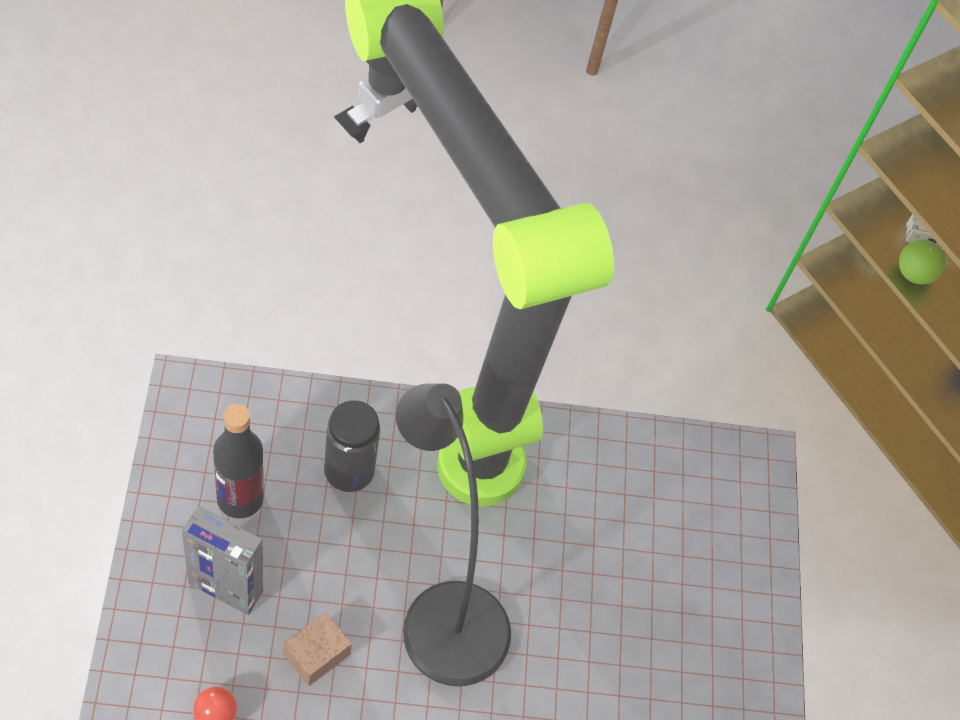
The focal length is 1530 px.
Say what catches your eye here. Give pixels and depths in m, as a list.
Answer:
- box [317, 648]: 1.846 m

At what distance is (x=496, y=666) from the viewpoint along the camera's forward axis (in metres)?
1.890

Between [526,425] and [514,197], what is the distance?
0.399 metres

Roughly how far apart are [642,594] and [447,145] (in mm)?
664

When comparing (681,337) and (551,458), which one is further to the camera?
(681,337)

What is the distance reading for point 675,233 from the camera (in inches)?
131.25

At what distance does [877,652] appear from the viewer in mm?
2903

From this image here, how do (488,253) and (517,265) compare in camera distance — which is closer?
(517,265)

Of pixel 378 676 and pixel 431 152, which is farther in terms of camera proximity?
pixel 431 152

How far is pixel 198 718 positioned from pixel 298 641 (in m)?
0.148

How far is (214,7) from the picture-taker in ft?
11.468

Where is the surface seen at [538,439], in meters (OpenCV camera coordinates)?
(0.073, 0.100, 1.911)

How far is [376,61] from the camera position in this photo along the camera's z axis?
1.889 m

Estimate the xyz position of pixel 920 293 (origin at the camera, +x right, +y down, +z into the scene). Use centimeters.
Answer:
(82.2, -12.4, 284.9)

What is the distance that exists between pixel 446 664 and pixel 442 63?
2.385 ft

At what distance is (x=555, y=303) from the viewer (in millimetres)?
1580

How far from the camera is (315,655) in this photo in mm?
1842

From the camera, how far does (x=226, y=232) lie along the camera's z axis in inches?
125.88
